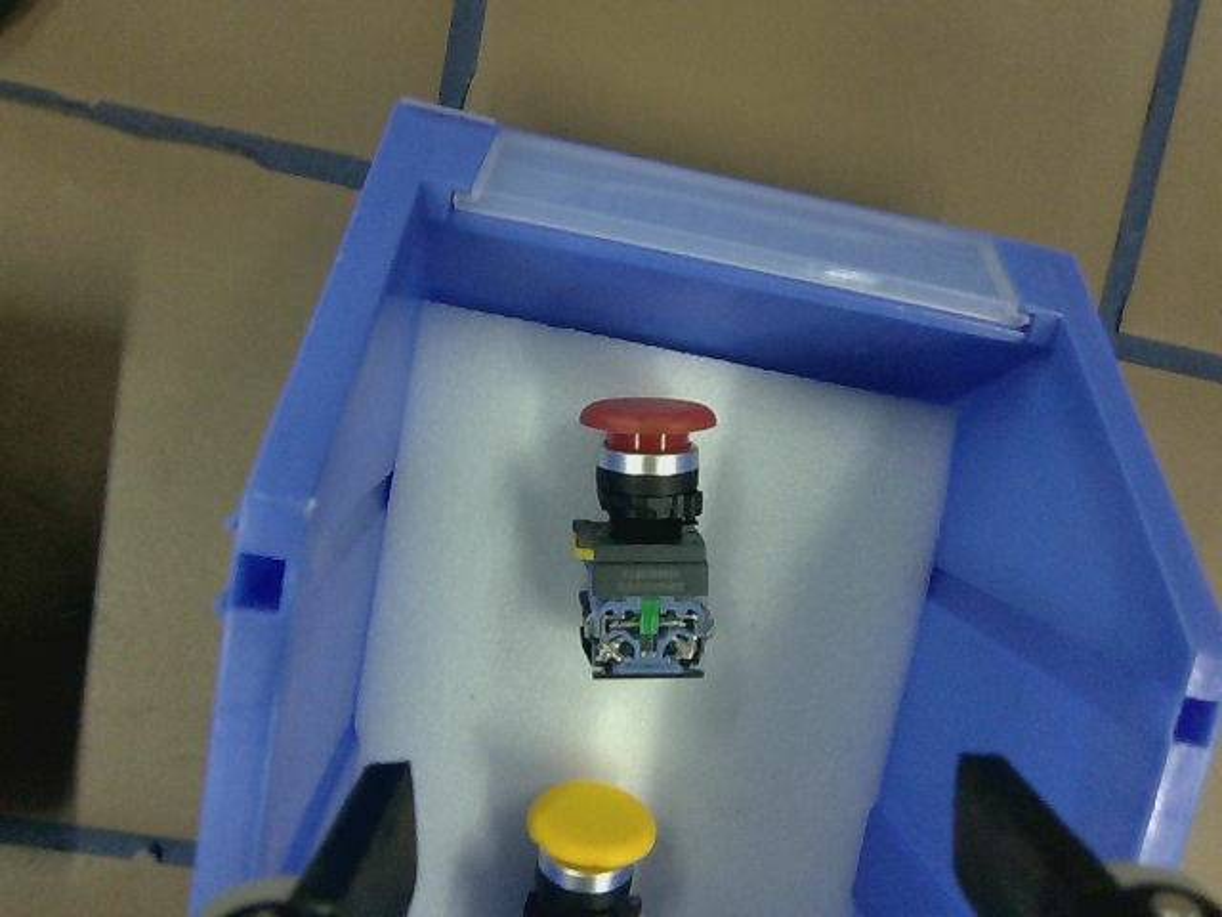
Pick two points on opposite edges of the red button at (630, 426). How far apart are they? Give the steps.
Physical size: about 3.6 cm
Endpoints: (585, 426), (715, 426)
Size in pixels = 715 - 585 = 130 px
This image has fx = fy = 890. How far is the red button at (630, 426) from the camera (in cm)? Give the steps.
Depth = focal length * physical size / size in pixels = 890 * 3.6 / 130 = 24.6 cm
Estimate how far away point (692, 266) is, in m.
0.232
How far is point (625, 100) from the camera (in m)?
0.292
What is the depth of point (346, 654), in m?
0.238
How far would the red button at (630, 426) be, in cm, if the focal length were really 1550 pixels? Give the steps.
Depth = focal length * physical size / size in pixels = 1550 * 3.6 / 130 = 42.9 cm
